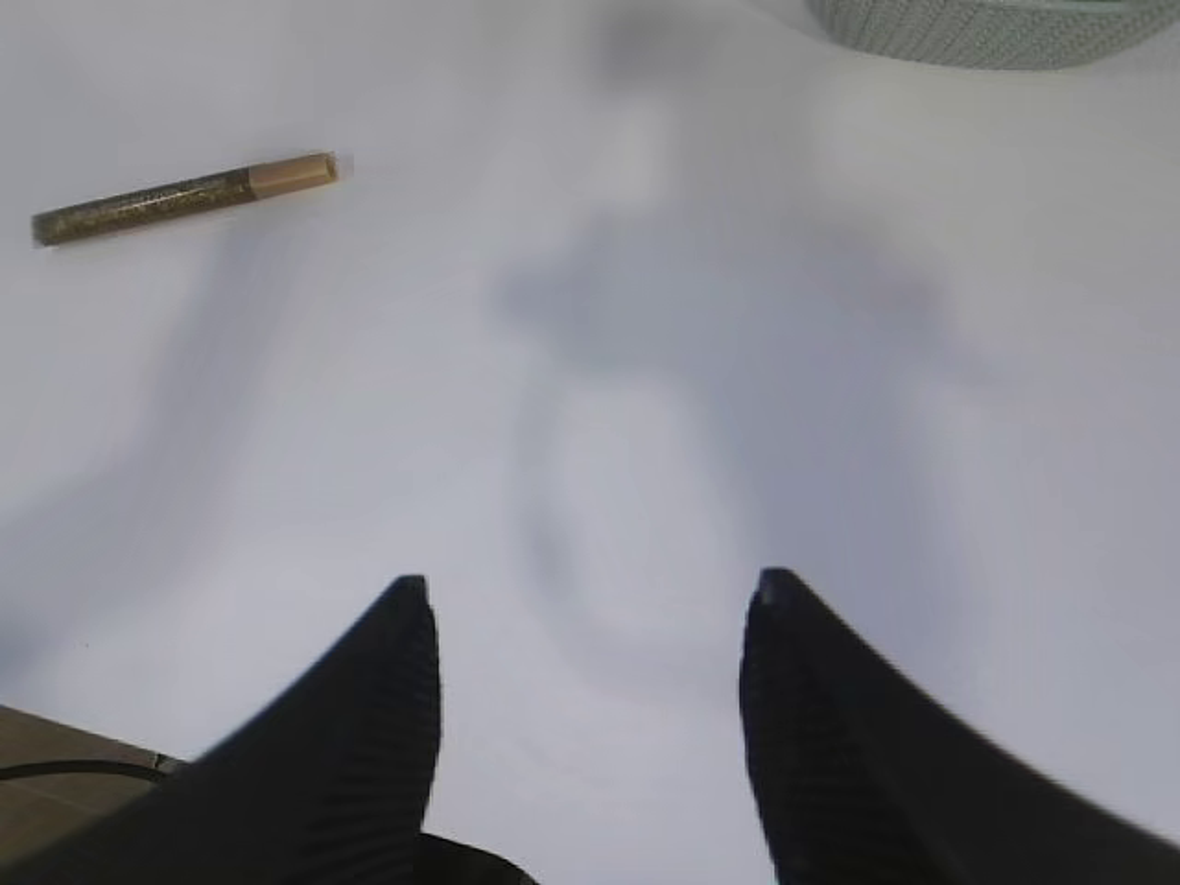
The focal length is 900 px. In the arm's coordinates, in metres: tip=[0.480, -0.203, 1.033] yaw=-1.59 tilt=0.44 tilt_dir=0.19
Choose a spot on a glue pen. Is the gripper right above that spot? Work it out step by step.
Glue pen: at (185, 198)
Going straight down, the gripper lands at: (631, 470)
Offset right in the picture ≈ -0.183 m
Offset up in the picture ≈ 0.112 m
Picture right, in the arm's axes = (cos(yaw), sin(yaw)) = (cos(-1.59), sin(-1.59)) = (-0.019, -1.000)
Picture up, in the arm's axes = (-sin(yaw), cos(yaw)) = (1.000, -0.019)
Move = offset right × picture right + offset up × picture up = -0.183 × (-0.019, -1.000) + 0.112 × (1.000, -0.019) = (0.115, 0.181) m
Goal = tip + move = (0.480, -0.203) + (0.115, 0.181) = (0.595, -0.022) m
Distance to move = √(0.115² + 0.181²) = 0.214 m
Lined up (within 0.02 m)? 0.214 ≥ 0.02, so no
